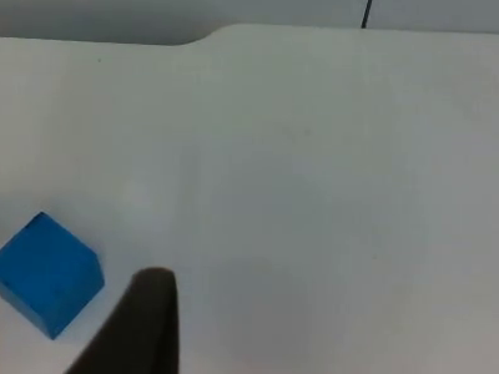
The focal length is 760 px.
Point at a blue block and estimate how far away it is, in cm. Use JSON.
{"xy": [44, 272], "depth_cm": 46.9}
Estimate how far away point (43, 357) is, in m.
0.490
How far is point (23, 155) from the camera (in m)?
0.587
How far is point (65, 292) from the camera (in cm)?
46.3
